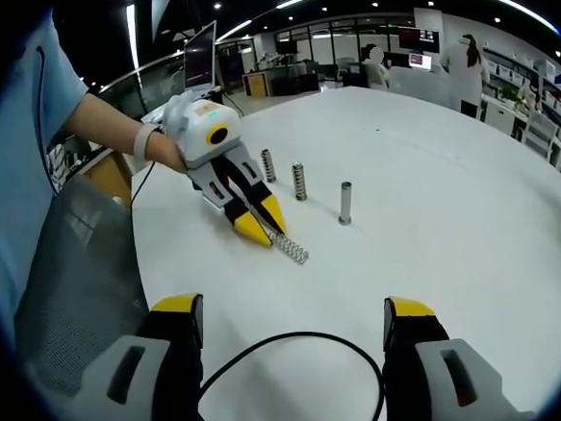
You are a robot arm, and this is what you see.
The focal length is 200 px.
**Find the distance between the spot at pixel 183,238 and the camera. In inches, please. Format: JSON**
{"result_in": 11.1}

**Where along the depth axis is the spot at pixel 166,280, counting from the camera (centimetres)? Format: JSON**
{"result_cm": 22.9}

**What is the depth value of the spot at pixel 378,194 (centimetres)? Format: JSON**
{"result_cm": 27.9}

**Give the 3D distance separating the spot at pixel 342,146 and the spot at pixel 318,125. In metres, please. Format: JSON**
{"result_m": 0.155}

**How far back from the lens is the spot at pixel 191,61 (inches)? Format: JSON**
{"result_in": 23.0}

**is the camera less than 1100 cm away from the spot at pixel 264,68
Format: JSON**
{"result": true}

